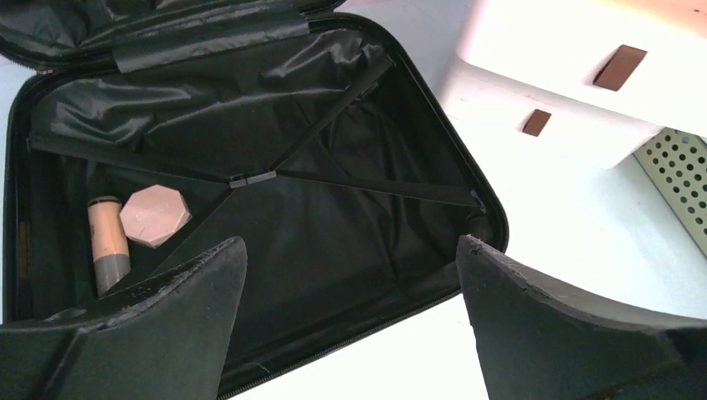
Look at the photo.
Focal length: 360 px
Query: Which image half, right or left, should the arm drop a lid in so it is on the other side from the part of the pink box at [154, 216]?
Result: Right.
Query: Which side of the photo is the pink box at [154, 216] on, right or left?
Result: Left.
